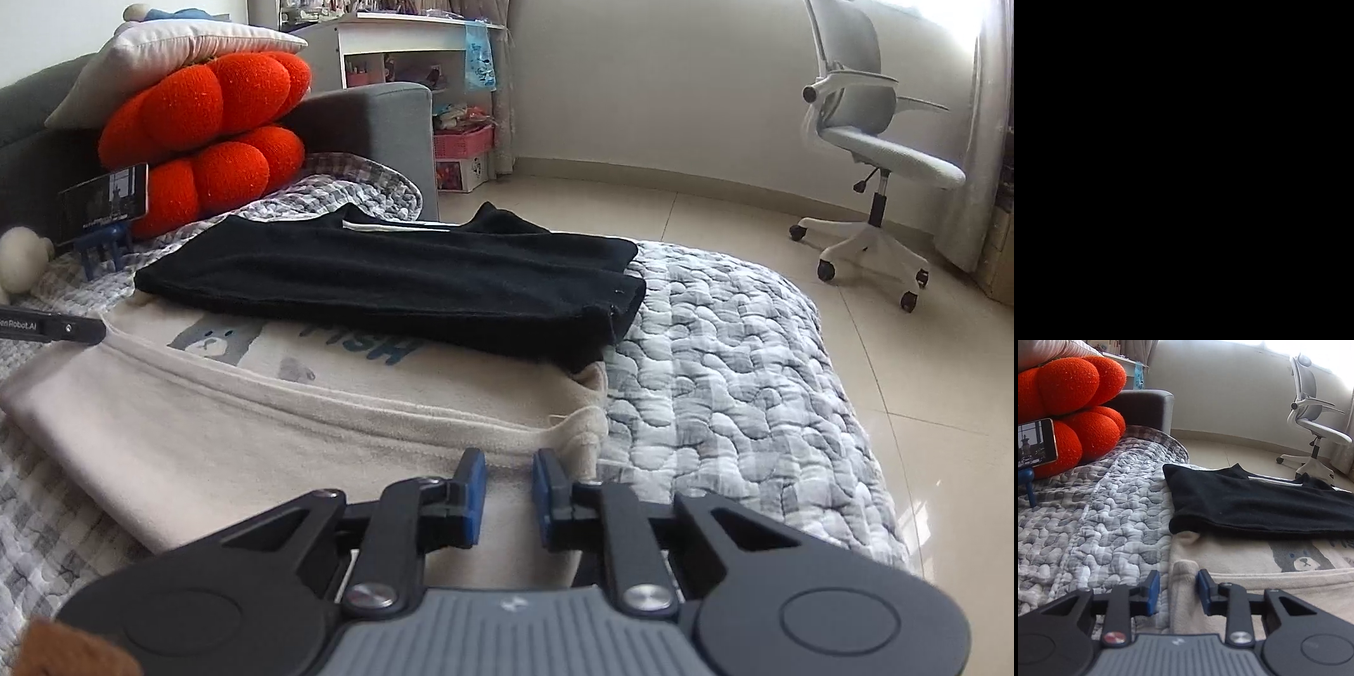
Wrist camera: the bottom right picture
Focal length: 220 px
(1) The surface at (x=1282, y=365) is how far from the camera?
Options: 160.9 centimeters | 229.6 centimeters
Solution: 160.9 centimeters
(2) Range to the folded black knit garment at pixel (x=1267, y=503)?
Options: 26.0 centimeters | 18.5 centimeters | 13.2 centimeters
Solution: 26.0 centimeters
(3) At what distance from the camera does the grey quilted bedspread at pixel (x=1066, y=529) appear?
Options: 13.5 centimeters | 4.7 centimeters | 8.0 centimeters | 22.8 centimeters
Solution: 22.8 centimeters
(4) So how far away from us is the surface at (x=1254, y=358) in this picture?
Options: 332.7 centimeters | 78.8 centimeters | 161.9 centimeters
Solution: 161.9 centimeters
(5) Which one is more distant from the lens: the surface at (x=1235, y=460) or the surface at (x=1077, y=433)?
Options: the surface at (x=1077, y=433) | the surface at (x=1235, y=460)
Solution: the surface at (x=1235, y=460)
